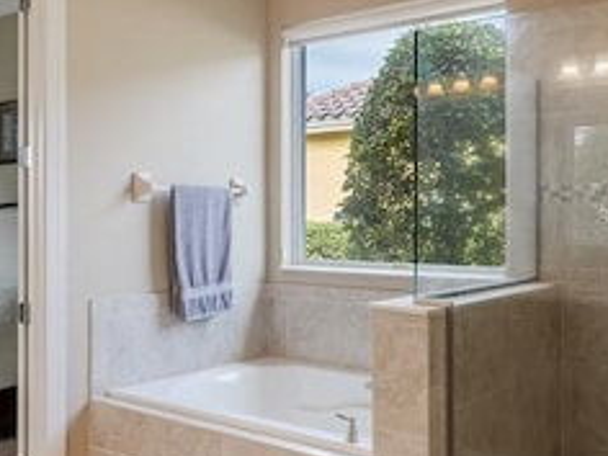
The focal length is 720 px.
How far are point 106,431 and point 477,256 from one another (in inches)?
63.4

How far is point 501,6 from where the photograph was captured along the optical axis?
2980mm

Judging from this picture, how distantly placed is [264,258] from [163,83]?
3.39ft

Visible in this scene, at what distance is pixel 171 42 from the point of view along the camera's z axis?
327 cm

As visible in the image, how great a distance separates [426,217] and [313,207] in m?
1.21

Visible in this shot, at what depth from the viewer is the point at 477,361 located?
7.54 ft

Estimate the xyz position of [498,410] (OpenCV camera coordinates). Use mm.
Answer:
(660, 614, 2376)

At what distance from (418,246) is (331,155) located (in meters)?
1.26

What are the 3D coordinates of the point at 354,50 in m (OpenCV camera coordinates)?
(0.26, -0.87, 3.55)

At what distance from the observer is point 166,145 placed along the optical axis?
128 inches

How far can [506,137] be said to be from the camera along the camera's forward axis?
9.08 feet

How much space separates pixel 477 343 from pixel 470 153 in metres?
0.77

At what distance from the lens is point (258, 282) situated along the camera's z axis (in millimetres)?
3717

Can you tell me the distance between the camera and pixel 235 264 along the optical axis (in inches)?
141

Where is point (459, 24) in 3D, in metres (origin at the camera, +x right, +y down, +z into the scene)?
(0.65, -0.83, 2.93)

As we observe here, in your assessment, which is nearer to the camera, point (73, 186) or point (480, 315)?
point (480, 315)

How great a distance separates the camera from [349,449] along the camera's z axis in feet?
7.45

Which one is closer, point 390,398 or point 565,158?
point 390,398

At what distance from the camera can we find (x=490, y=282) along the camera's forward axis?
255cm

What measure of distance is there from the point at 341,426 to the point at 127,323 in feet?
3.29
